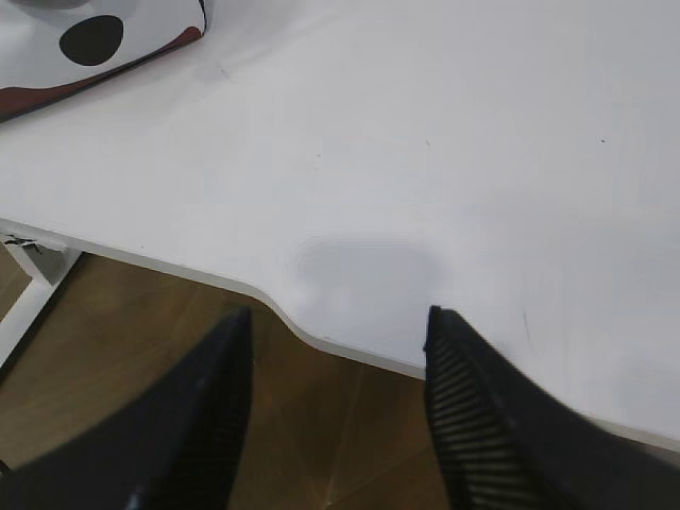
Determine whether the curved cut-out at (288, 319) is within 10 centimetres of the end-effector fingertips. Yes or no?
No

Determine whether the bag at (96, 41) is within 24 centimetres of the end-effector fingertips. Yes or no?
No

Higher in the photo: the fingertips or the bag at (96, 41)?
The bag at (96, 41)

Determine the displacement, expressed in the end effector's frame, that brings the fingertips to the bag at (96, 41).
19.0 centimetres left / 3.9 centimetres up / 36.2 centimetres forward

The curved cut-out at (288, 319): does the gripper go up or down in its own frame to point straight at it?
Down

